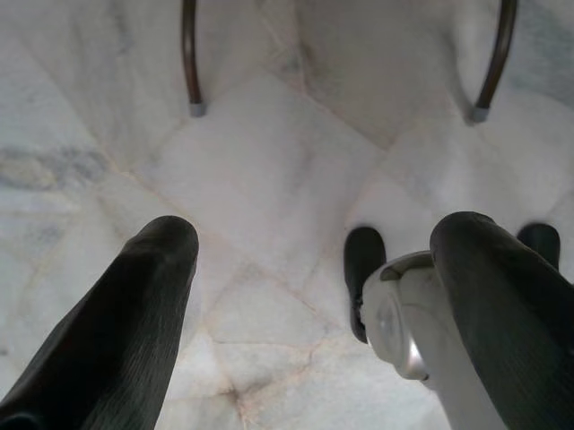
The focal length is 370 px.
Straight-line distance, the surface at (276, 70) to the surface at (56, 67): 36.4 centimeters.
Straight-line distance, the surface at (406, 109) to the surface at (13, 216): 67.3 centimeters.
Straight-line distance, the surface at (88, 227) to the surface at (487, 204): 64.8 centimeters.
